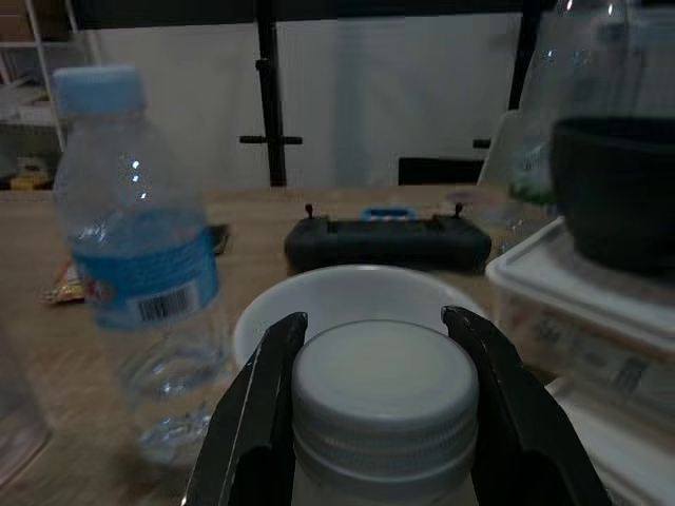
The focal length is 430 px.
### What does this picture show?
A black two-fingered gripper holds a white-capped container above a wooden table cluttered with a plastic bottle, a white bowl, a handheld controller and plastic boxes.

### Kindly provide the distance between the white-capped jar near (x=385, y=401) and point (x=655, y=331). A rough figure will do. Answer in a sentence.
The direct distance between the white-capped jar near (x=385, y=401) and point (x=655, y=331) works out to 7 in.

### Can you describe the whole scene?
In a dimly lit room, a gripper's two black fingers close around a container with a ribbed white cap, with a white bowl just behind it on a wooden table. A clear bottle with a blue cap and blue label stands on the left, while white-lidded plastic boxes with a dark bowl on top sit on the right. Further back are a black controller with two sticks, a pale wall or partition with black framing, and a shelf on the left.

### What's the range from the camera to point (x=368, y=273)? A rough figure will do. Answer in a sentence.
The distance from the camera to point (x=368, y=273) is 11 in.

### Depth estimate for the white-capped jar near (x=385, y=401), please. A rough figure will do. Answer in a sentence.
The white-capped jar near (x=385, y=401) lies at roughly 3 in from the camera.

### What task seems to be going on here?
Gripping a white-capped container

